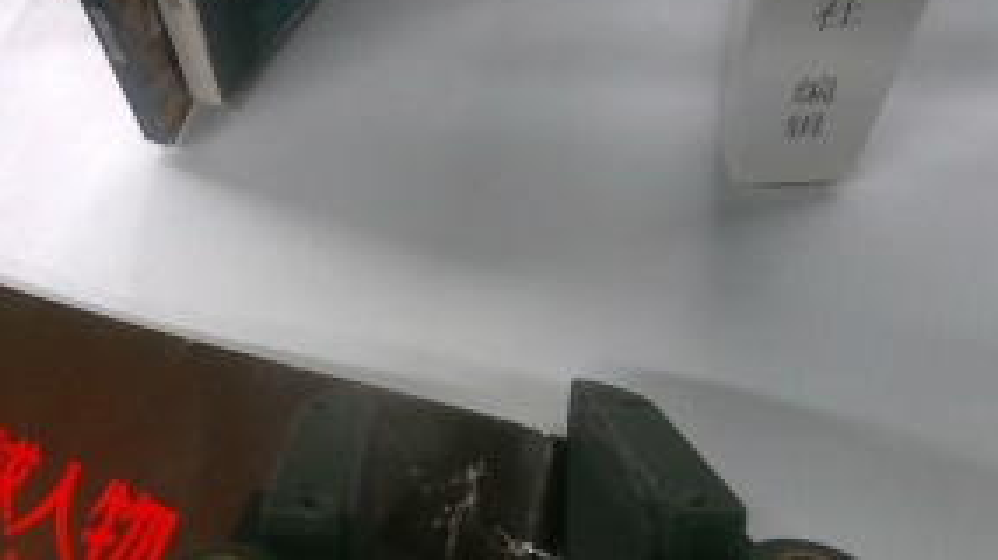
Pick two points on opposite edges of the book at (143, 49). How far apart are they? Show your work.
True size ≈ 1.3 cm
Edges: (110, 65), (170, 37)
Size in the image = sqrt((170 - 110)^2 + (65 - 37)^2) = 66 px
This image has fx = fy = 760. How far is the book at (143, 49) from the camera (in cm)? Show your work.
Depth = focal length * true size / size in the image = 760 * 1.3 / 66 = 15.0 cm
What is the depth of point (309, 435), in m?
0.089
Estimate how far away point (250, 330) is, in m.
0.143
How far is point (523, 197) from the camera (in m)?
0.132
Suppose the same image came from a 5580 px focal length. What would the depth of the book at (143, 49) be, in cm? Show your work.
Depth = focal length * true size / size in the image = 5580 * 1.3 / 66 = 109.9 cm
